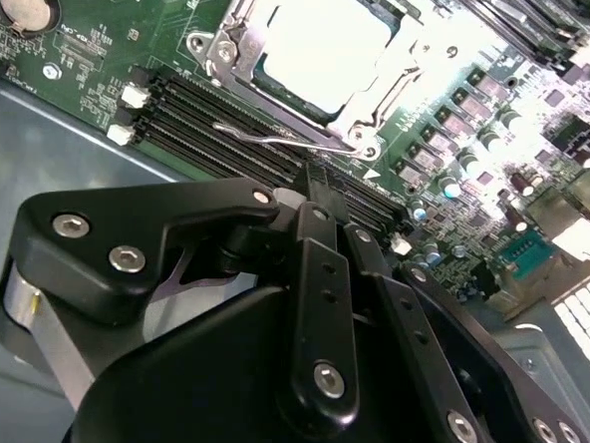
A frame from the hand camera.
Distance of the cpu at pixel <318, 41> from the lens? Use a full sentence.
The cpu at pixel <318, 41> has a depth from the camera of 15.9 cm.
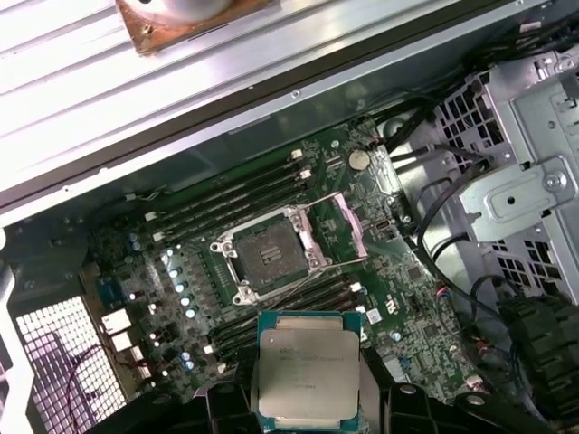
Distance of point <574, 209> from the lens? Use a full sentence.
Point <574, 209> has a depth from the camera of 27.0 cm.
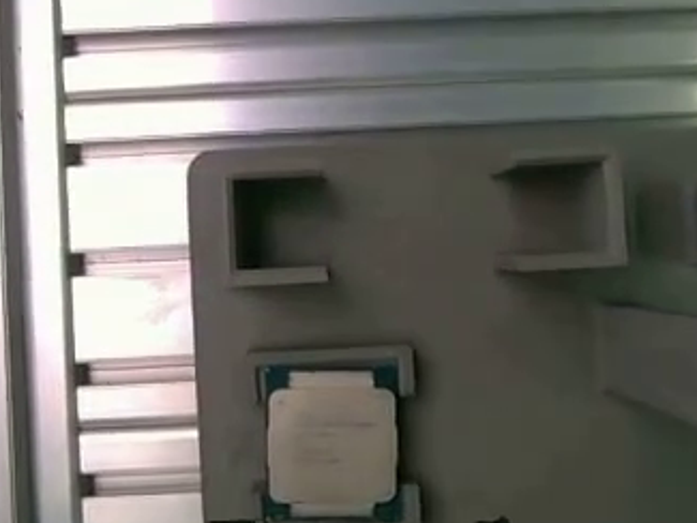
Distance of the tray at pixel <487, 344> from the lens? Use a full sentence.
The tray at pixel <487, 344> has a depth from the camera of 30.6 cm.
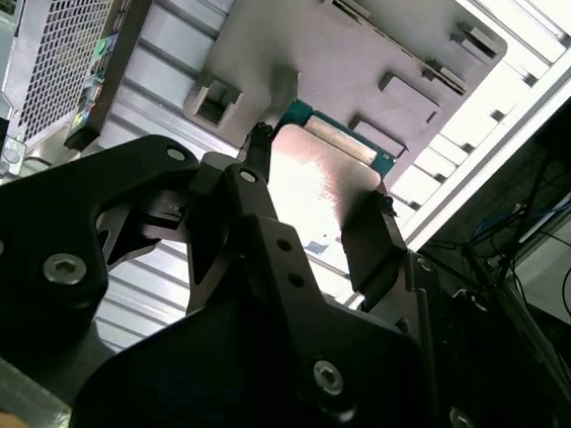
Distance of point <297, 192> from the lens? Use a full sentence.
Point <297, 192> has a depth from the camera of 14.7 cm.
